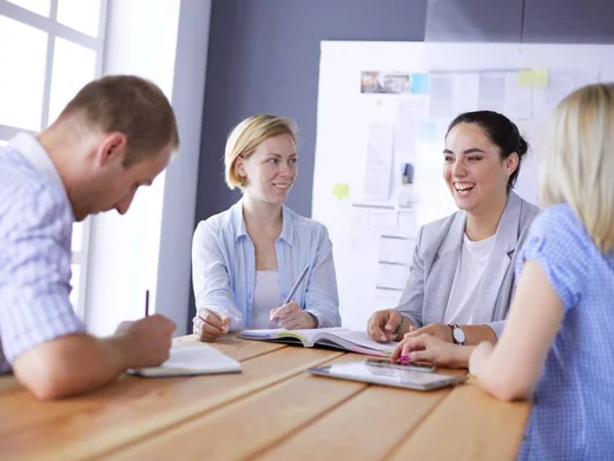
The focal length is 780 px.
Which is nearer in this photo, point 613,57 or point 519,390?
point 519,390

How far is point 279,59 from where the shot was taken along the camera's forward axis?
4.15m

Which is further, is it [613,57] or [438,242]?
[613,57]

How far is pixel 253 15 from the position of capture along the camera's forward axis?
4.20 metres

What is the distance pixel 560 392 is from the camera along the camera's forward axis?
4.36 ft

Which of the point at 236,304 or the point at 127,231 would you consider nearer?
the point at 236,304

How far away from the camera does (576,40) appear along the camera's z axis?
3.56 meters

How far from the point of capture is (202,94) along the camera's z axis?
4.24 meters

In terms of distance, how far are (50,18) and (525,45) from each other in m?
2.15

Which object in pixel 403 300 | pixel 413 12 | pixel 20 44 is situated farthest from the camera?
pixel 413 12

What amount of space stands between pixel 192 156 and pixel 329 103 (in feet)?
2.58

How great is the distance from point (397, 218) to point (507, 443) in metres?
2.88

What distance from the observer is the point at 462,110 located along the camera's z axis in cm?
362

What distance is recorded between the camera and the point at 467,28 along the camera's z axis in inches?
145

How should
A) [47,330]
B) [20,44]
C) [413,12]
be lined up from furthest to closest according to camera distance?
[413,12] → [20,44] → [47,330]

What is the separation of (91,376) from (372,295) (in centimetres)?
285

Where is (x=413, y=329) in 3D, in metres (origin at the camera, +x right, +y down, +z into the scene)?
(0.27, 0.25, 1.96)

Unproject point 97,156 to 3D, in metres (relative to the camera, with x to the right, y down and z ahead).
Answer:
(-0.34, -0.12, 1.27)

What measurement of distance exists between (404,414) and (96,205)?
2.06 ft

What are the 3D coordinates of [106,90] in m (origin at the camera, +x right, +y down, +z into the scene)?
(-0.33, -0.23, 1.28)

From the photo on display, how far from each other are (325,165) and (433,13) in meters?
0.91

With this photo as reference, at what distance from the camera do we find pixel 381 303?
12.8ft

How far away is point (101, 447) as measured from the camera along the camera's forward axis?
33.8 inches
